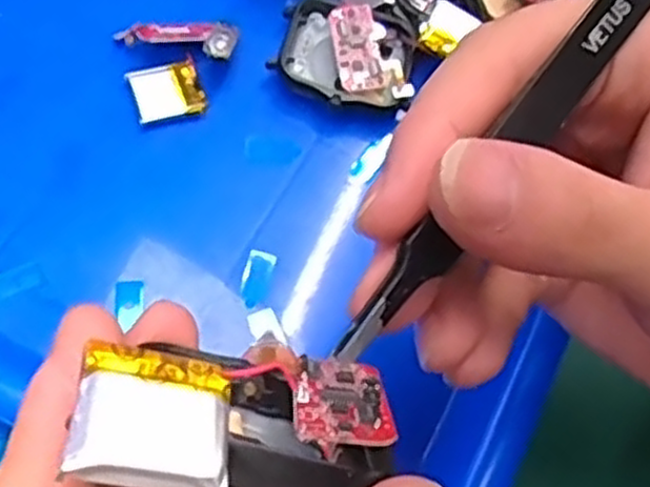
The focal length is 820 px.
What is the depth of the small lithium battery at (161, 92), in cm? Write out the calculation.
Opposite edges: (134, 102), (202, 86)
True size ≈ 2.2 cm
Size in the image = sqrt((202 - 134)^2 + (102 - 86)^2) = 70 px
Distance from the camera = focal length * true size / size in the image = 820 * 2.2 / 70 = 25.8 cm
